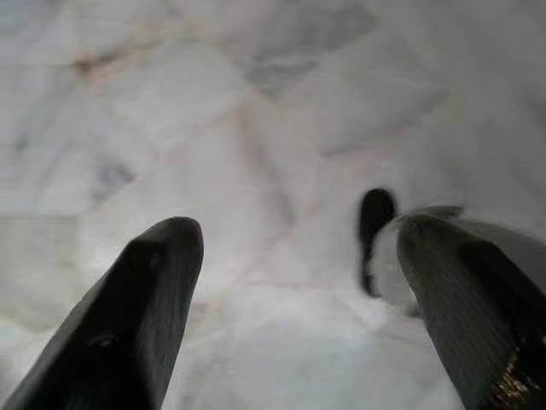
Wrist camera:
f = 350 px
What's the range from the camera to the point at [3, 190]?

30.9 inches

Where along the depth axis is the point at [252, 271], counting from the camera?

25.9 inches

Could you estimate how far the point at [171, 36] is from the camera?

29.2 inches

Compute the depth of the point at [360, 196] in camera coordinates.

24.7 inches

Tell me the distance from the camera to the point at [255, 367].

25.9 inches

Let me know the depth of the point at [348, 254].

24.8 inches

